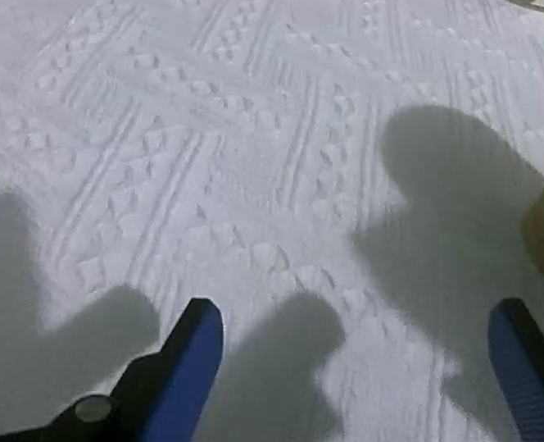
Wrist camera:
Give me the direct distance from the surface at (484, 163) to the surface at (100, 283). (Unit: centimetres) 17.9 centimetres
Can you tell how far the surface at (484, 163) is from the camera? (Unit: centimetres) 22.7 centimetres
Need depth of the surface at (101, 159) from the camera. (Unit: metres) 0.203 metres
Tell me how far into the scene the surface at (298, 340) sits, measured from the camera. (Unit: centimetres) 16.7 centimetres
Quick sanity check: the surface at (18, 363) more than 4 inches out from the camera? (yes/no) Yes
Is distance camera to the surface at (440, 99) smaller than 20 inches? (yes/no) Yes
